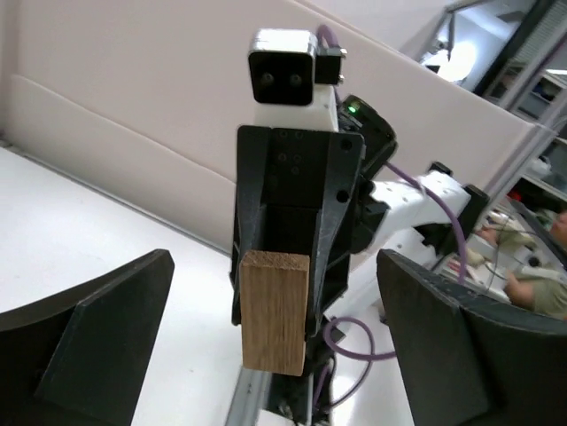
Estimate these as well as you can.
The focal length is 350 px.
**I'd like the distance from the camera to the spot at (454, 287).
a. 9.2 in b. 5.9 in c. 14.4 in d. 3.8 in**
d.

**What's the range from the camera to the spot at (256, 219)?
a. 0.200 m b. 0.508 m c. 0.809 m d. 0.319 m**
a.

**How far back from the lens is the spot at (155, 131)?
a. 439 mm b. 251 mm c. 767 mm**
c.

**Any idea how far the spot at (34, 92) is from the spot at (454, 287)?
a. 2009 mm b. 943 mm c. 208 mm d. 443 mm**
b.

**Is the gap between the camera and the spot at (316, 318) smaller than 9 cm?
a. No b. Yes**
a.

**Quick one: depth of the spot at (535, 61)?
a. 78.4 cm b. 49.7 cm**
a.

